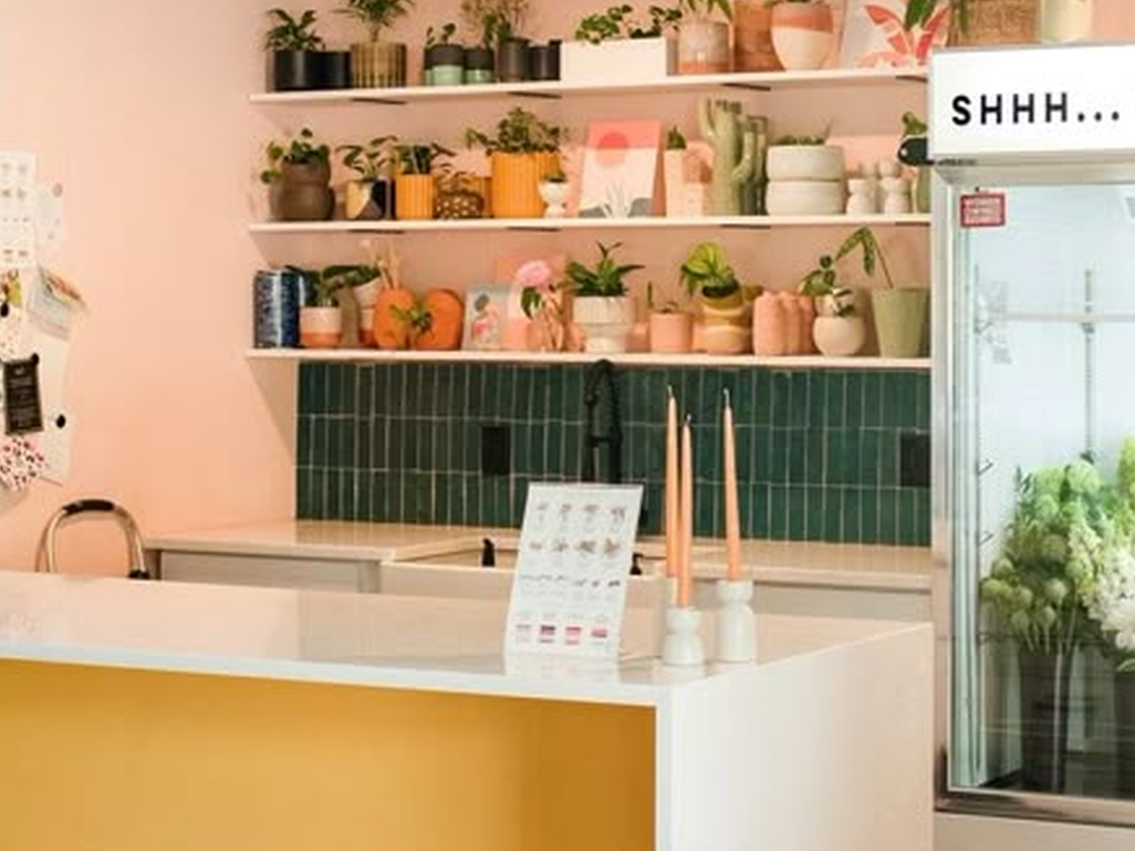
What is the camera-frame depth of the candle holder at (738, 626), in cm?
482.8
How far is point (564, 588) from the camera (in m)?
4.863
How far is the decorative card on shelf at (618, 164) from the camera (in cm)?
799.2
